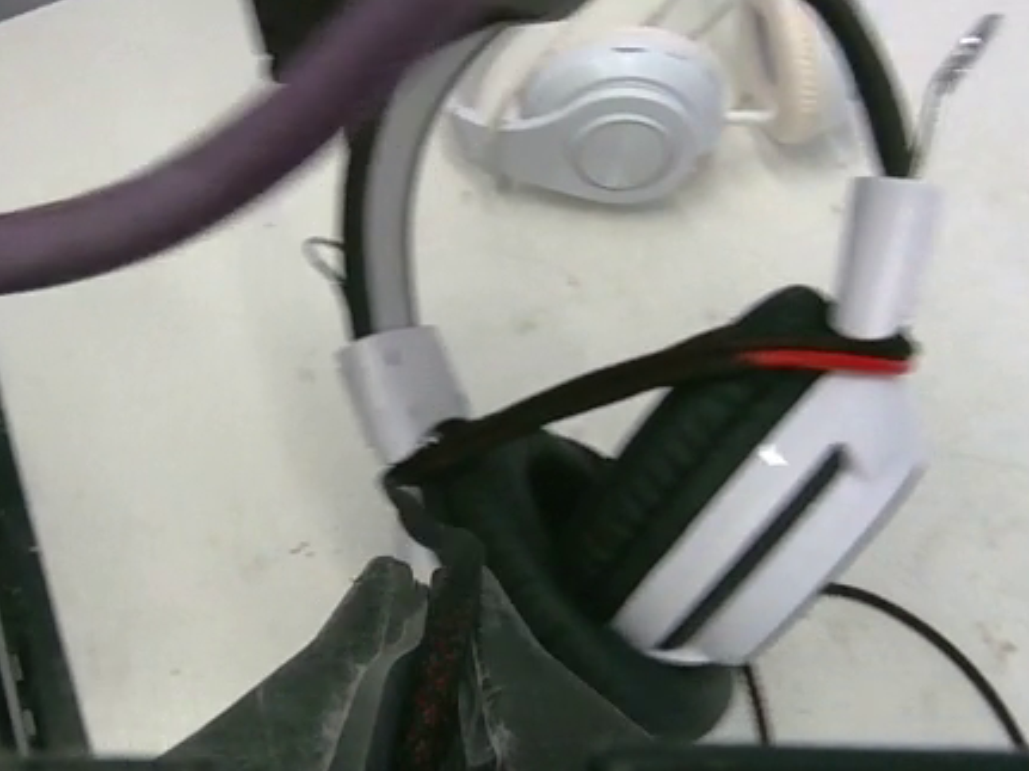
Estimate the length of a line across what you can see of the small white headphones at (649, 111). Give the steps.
Physical size ≈ 7.4 cm
Endpoints: (621, 31), (677, 188)
Size in the image = √((677 - 621)² + (188 - 31)²) = 167 px
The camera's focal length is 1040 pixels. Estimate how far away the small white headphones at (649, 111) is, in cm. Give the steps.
Distance from the camera = focal length × physical size / size in the image = 1040 × 7.4 / 167 = 46.1 cm
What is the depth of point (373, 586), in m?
0.13
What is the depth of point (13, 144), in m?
0.55
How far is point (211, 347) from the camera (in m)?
0.49
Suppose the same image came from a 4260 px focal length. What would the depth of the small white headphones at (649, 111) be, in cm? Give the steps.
Distance from the camera = focal length × physical size / size in the image = 4260 × 7.4 / 167 = 188.8 cm
